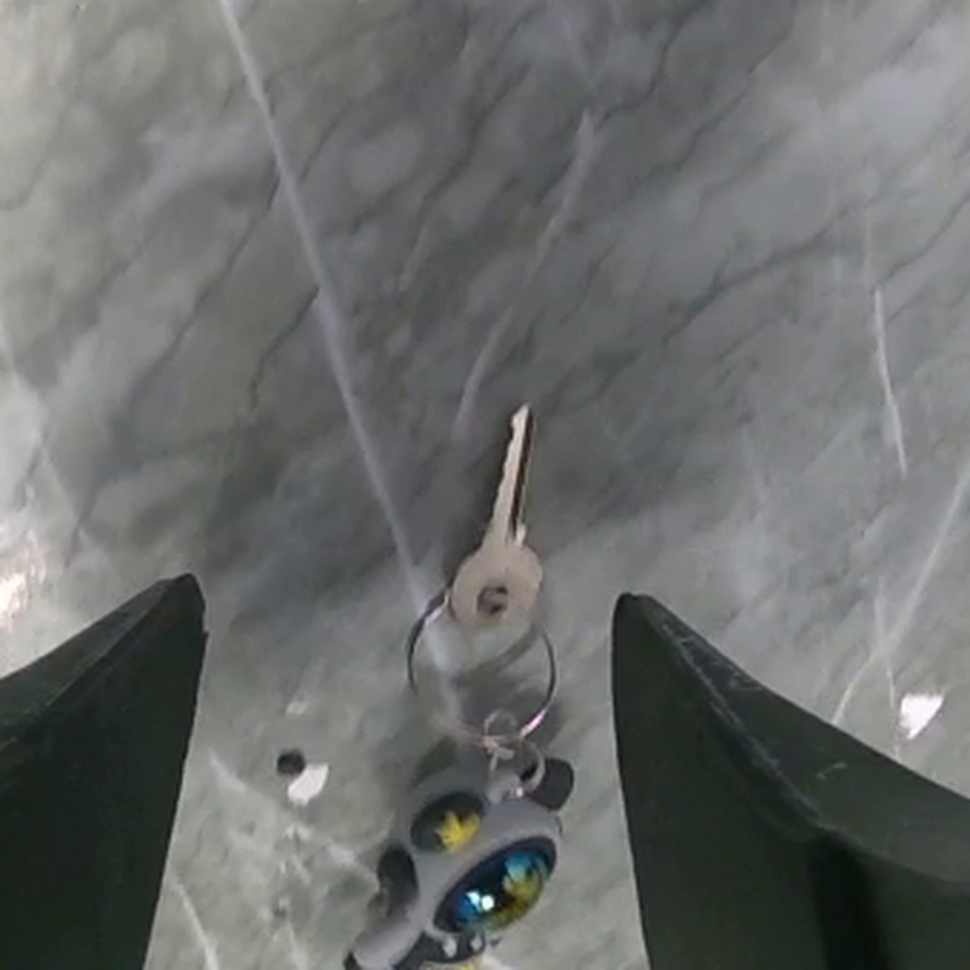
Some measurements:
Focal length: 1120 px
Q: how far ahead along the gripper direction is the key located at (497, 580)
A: ~1.4 cm
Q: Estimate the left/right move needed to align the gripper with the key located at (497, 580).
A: Right: 1.2 cm
